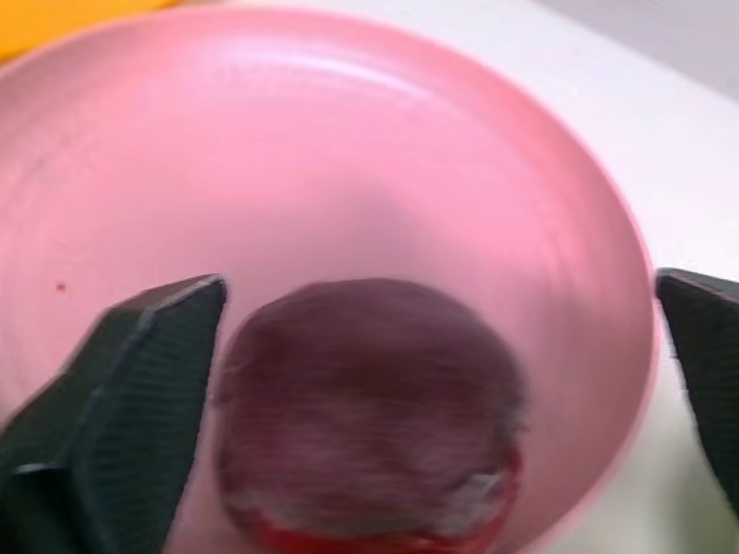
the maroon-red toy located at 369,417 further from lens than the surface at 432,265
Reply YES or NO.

NO

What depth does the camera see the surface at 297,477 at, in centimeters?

About 10.4 cm.

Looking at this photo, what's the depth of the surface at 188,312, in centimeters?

The camera is 8.5 cm from the surface at 188,312.

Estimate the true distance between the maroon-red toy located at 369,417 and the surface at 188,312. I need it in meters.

Roughly 0.042 m.

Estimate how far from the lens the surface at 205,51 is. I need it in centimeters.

Looks like 21.0 cm.

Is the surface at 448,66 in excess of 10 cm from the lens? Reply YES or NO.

YES

